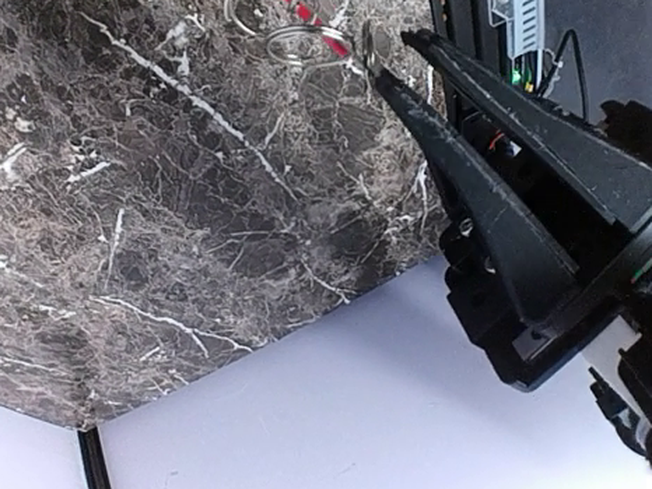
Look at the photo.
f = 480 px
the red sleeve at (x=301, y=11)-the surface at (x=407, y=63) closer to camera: The red sleeve at (x=301, y=11)
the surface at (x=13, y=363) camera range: 19.8 in
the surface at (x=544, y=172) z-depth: 6.1 in
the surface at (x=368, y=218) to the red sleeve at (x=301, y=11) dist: 11.0 in
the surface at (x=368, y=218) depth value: 21.9 in
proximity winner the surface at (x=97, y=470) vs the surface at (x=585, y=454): The surface at (x=585, y=454)
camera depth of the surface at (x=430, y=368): 26.3 in
